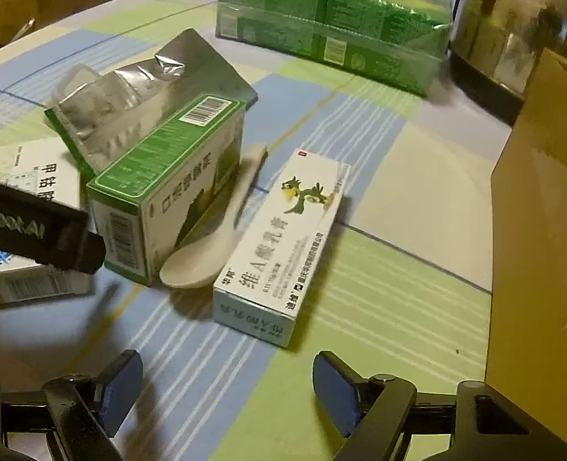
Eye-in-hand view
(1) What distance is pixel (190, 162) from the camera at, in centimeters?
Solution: Pixel (190, 162) appears at a camera distance of 19.1 centimeters.
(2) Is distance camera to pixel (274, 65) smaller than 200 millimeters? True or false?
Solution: false
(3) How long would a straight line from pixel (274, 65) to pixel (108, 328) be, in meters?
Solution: The segment joining pixel (274, 65) and pixel (108, 328) has a length of 0.325 meters.
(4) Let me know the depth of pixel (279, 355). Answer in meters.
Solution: Looking through the camera, pixel (279, 355) is about 0.177 meters away.
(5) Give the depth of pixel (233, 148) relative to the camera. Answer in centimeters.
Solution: Along the camera's viewing axis, pixel (233, 148) is 24.0 centimeters out.
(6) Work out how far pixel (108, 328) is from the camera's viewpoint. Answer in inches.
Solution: The camera sees pixel (108, 328) at a depth of 6.7 inches.
